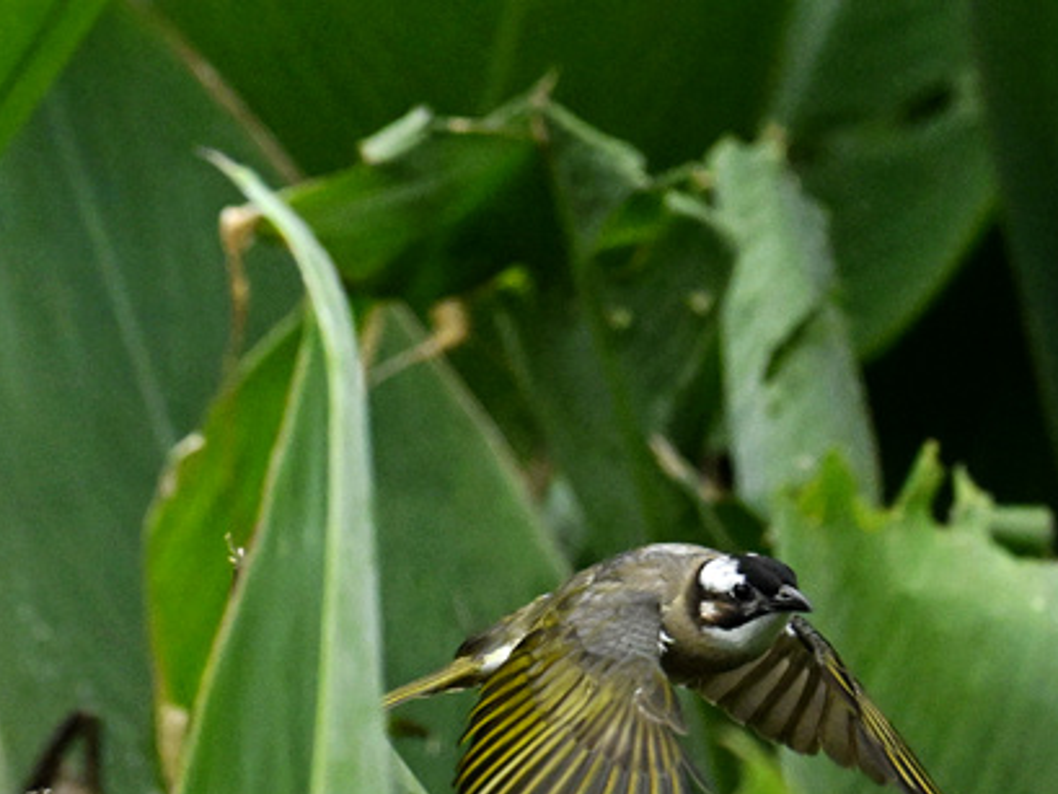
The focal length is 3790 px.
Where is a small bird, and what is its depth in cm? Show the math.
Position in the image: (622, 725)
Endpoints: (456, 772), (849, 671)
Size in the image = sqrt((849 - 456)^2 + (772 - 671)^2) = 406 px
True size ≈ 9.4 cm
Distance = focal length * true size / size in the image = 3790 * 9.4 / 406 = 87.7 cm
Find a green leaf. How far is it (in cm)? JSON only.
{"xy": [1033, 792], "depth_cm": 90.8}
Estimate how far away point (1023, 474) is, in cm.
135.6
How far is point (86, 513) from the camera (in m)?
1.150
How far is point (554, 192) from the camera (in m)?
1.025
